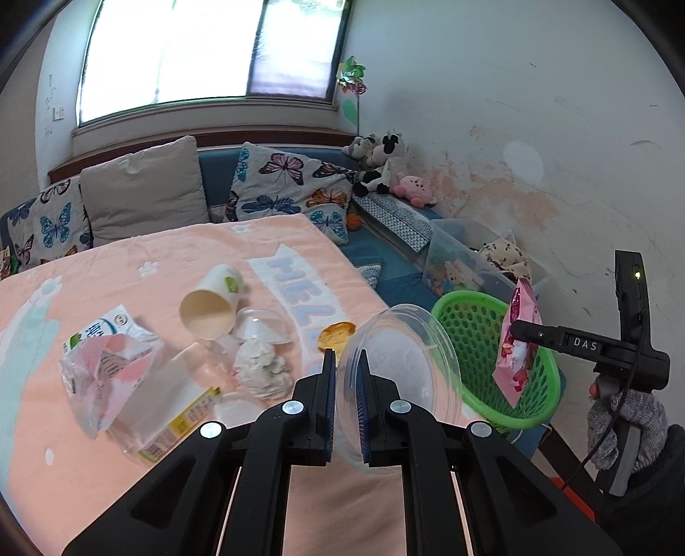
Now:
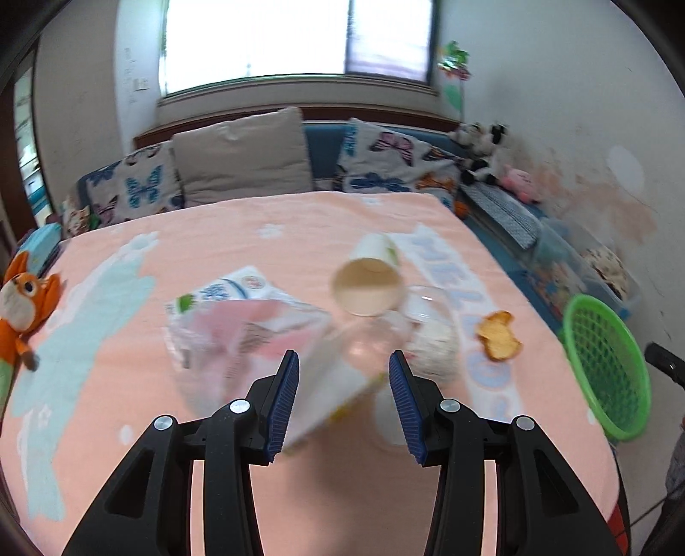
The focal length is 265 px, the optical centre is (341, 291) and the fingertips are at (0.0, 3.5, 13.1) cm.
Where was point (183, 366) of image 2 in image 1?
[72, 392]
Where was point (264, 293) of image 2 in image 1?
[126, 328]
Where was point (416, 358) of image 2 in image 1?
[238, 374]
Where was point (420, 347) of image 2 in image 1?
[239, 364]
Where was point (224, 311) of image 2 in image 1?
[92, 345]
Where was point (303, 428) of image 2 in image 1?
[153, 436]
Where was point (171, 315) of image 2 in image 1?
[65, 352]
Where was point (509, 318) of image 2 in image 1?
[352, 328]
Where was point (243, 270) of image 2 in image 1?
[116, 309]
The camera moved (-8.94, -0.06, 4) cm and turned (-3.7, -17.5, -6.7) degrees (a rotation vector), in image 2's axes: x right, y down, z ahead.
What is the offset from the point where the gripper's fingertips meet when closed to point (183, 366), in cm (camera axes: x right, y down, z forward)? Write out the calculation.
Match in image 1: (72, 392)
Lens distortion: too large to triangulate
Estimated depth: about 16.8 cm
Right of the camera: about -12.0 cm
Down from the camera: about 5.7 cm
From the fingertips = (right, down, depth) - fingertips = (-12.0, 5.7, 16.8) - (0.0, 3.5, 13.1) = (-12.0, 2.2, 3.7) cm
Between the fingers? no
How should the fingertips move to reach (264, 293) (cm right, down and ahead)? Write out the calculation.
Match in image 1: (126, 328)
Lens distortion: too large to triangulate
Estimated depth: about 24.4 cm
Right of the camera: about -7.3 cm
Down from the camera: about 0.2 cm
From the fingertips = (right, down, depth) - fingertips = (-7.3, 0.2, 24.4) - (0.0, 3.5, 13.1) = (-7.3, -3.3, 11.3) cm
Between the fingers? no
